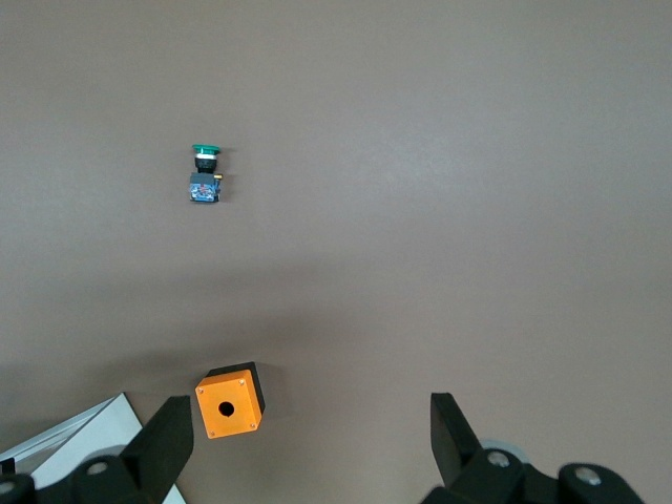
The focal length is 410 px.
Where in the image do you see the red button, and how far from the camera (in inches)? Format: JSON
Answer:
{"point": null, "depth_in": null}
Estimate how far from the lens the green-capped switch is. (Unit: inches) Format: JSON
Answer:
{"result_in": 22.1}
